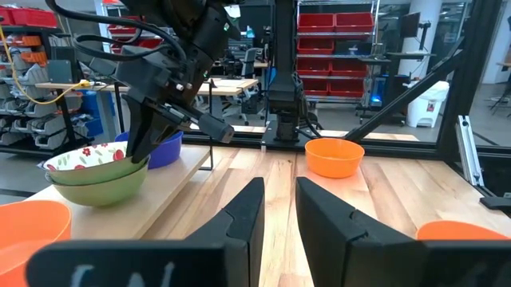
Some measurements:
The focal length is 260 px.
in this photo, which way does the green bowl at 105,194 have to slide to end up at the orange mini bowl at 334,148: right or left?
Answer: right
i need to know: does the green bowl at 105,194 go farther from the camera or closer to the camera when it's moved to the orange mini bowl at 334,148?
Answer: farther
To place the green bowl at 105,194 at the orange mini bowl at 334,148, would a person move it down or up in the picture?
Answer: up
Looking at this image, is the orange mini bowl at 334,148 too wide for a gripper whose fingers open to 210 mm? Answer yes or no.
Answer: no
